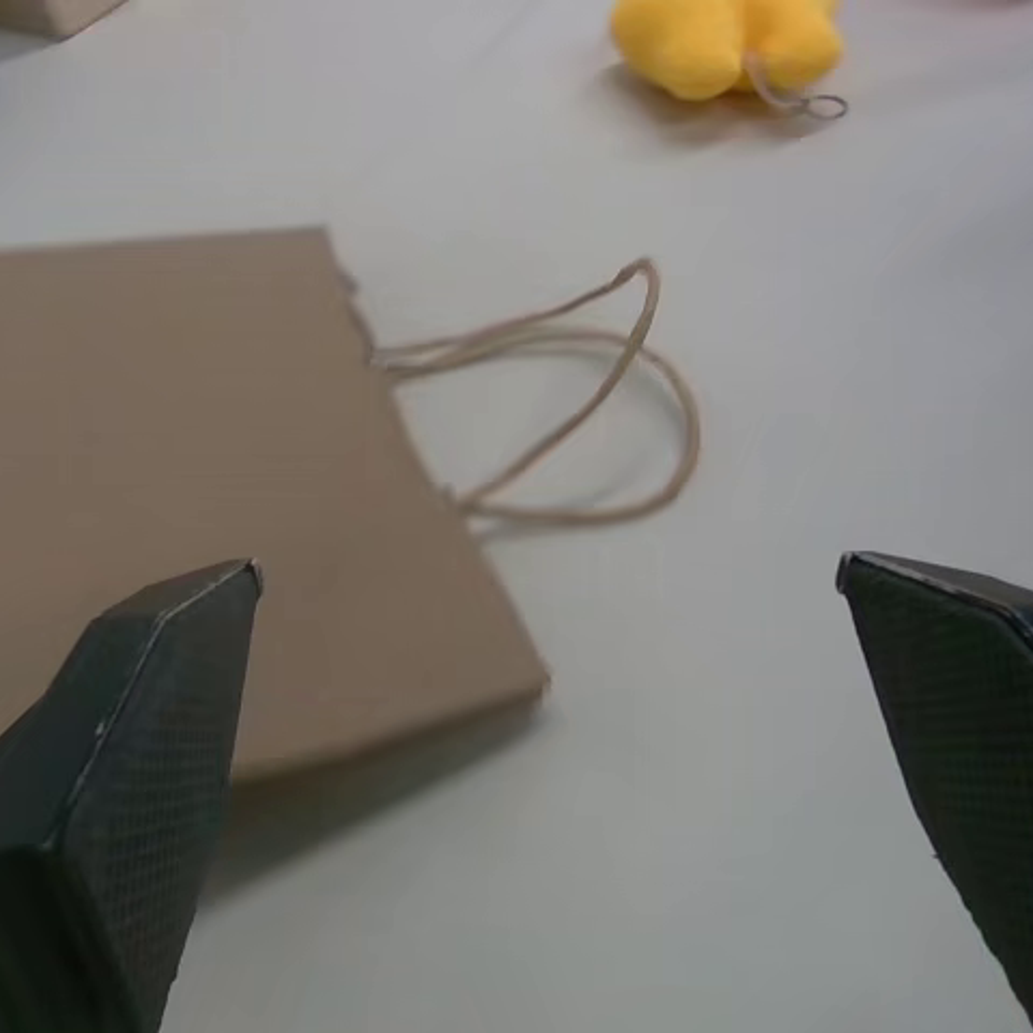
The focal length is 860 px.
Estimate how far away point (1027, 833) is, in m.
0.069
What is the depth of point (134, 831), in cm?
6.4
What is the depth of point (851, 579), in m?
0.098
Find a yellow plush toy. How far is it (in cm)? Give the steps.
Location: (702, 48)
Edge pixels: (620, 51), (840, 51)
Apparent span = 840 - 620 = 220 px
Actual span: about 9.1 cm
Distance from the camera = focal length * actual span / apparent span = 860 * 9.1 / 220 = 35.6 cm
